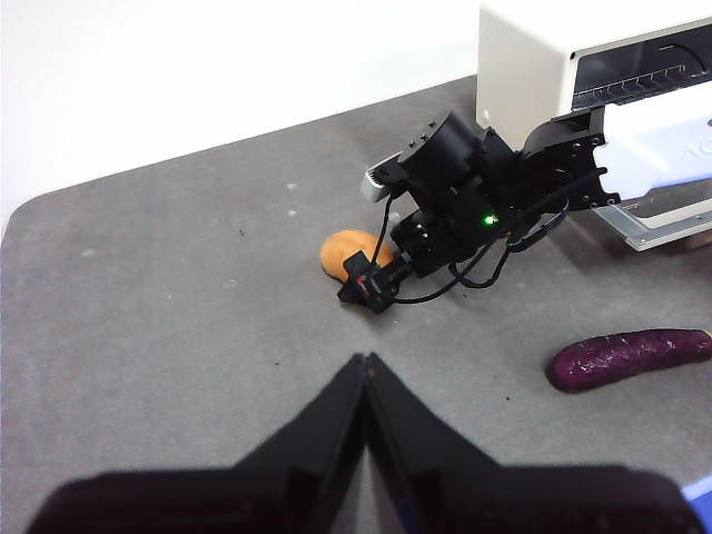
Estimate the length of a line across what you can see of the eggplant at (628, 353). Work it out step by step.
Real size: about 3.6 cm
Opposite edges: (623, 333), (633, 374)
Apparent size = sqrt((633 - 623)^2 + (374 - 333)^2) = 42 px
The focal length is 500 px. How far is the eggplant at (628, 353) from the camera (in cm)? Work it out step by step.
Distance from the camera = focal length * real size / apparent size = 500 * 3.6 / 42 = 42.9 cm
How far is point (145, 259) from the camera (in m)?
0.679
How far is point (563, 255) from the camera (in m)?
0.585
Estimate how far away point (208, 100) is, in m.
0.844
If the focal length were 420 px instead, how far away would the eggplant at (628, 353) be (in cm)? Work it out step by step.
Distance from the camera = focal length * real size / apparent size = 420 * 3.6 / 42 = 36.0 cm
